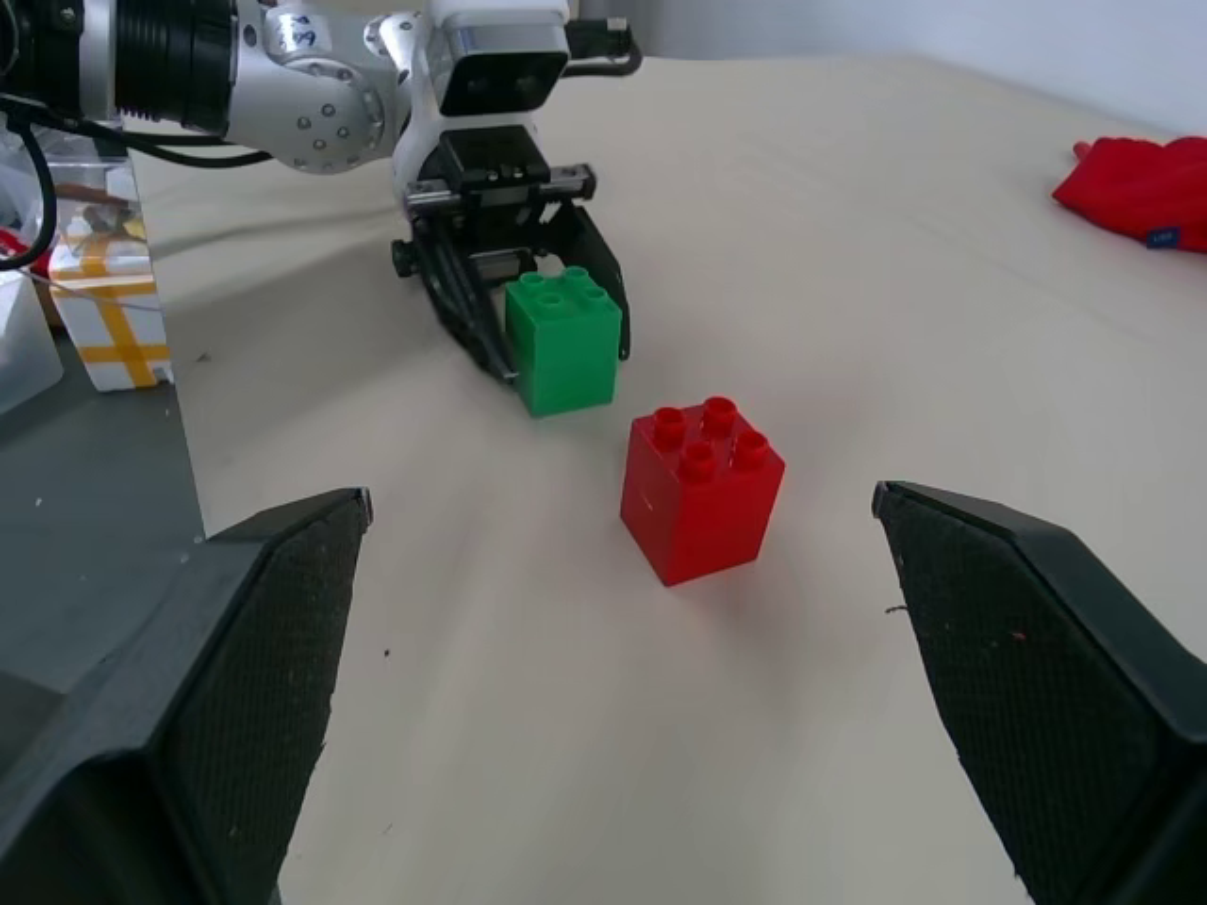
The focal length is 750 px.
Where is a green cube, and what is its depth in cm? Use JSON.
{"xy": [562, 321], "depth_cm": 24.0}
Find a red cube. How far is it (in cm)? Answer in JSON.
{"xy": [702, 472], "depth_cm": 18.7}
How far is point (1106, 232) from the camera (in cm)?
45.5
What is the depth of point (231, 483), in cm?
23.0
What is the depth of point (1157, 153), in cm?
44.8
